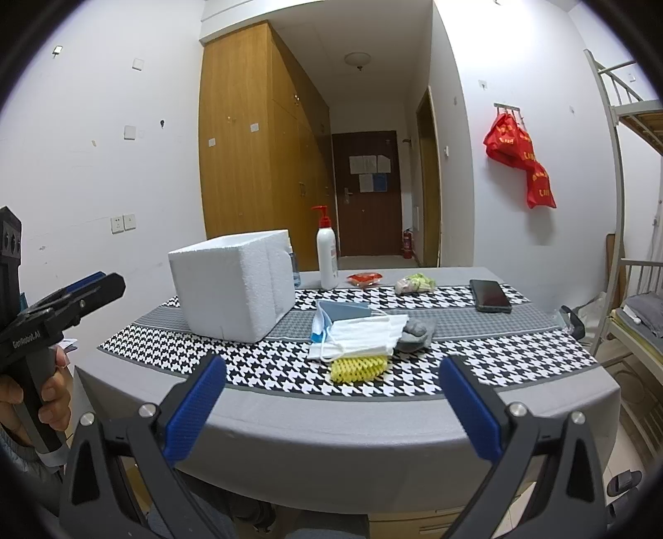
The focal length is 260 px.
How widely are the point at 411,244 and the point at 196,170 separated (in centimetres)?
316.8

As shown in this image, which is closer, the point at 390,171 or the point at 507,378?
the point at 507,378

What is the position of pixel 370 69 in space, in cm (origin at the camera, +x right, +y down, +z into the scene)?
(45.5, -249.2, 218.3)

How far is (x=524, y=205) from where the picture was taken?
46.95 inches

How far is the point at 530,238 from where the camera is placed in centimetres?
124.5

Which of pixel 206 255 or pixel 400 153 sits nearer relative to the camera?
pixel 206 255

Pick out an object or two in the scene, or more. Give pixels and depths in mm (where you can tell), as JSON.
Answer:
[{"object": "green-and-white packet", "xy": [414, 284], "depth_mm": 534}, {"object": "white foam box", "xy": [232, 286], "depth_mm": 364}, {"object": "grey cloth", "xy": [417, 332], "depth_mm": 329}, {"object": "yellow foam net", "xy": [359, 367]}, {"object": "pump bottle", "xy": [326, 253], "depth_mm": 587}, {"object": "red packet", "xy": [365, 279], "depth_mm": 609}]

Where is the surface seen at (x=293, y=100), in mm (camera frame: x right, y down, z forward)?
(-347, -1665, 1873)

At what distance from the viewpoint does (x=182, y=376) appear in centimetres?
30.5

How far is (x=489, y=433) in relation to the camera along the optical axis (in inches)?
2.30

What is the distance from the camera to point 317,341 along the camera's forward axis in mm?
363

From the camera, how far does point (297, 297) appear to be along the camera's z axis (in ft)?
1.930

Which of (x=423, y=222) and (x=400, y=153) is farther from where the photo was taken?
(x=400, y=153)

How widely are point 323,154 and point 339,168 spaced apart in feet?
2.376

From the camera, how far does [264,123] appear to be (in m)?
1.417

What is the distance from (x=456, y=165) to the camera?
1.510 metres

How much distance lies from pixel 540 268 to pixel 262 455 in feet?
6.051

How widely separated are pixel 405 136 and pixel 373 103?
76.8cm
